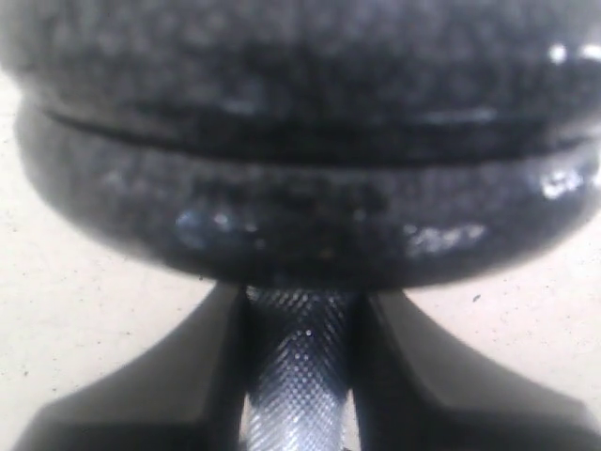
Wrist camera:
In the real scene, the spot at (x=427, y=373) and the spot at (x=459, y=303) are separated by 0.150 m, point to point.
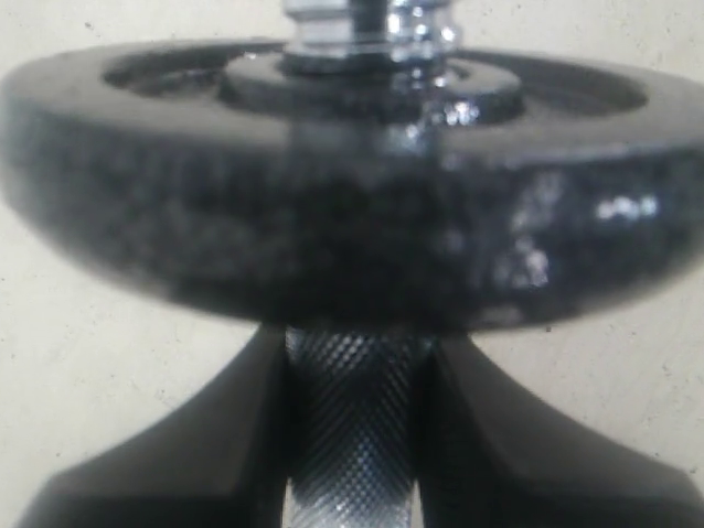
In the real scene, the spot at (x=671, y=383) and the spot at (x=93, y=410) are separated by 0.222 m, point to point.
